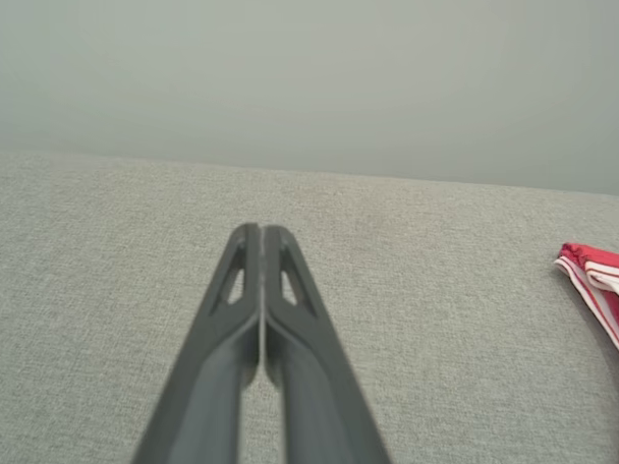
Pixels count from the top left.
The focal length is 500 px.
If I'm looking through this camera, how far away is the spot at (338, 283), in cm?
33.0 cm
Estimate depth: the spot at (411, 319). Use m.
0.310 m
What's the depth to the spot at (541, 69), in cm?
62.8 cm
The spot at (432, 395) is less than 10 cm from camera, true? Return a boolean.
false
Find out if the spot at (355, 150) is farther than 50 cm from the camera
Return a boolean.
true
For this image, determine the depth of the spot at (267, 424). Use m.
0.243 m
